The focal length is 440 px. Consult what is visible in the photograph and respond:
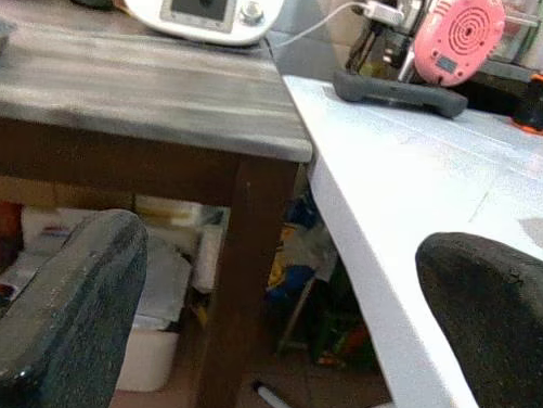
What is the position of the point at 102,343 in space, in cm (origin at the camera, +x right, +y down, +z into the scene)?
(-2.9, 2.4, 7.4)

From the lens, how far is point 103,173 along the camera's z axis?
435 mm

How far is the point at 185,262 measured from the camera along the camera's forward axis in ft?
3.194

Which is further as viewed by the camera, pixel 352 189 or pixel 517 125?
pixel 517 125

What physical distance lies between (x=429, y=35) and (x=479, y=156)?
255mm

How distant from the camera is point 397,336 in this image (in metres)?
0.234

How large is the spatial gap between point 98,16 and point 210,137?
1.809 ft

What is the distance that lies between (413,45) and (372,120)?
218 mm

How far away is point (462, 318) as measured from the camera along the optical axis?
88 mm

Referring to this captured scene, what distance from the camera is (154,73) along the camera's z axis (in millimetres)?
545

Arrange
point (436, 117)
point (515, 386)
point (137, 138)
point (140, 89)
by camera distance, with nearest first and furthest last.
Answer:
point (515, 386)
point (137, 138)
point (140, 89)
point (436, 117)

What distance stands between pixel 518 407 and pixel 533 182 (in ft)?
1.567

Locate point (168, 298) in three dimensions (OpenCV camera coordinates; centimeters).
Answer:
(-20.5, 18.8, 86.3)

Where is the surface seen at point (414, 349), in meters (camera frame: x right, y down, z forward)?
(0.071, 0.073, 0.217)

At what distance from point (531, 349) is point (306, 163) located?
373 millimetres

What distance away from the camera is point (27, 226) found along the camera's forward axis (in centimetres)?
95.0

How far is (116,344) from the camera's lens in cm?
8.2

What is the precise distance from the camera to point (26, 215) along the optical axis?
946mm

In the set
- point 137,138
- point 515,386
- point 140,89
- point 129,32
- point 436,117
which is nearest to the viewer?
point 515,386

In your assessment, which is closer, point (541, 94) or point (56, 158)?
point (56, 158)

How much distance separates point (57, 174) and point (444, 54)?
0.587 meters

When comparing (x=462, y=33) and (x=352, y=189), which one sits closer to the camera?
(x=352, y=189)

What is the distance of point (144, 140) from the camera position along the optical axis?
41.2 cm
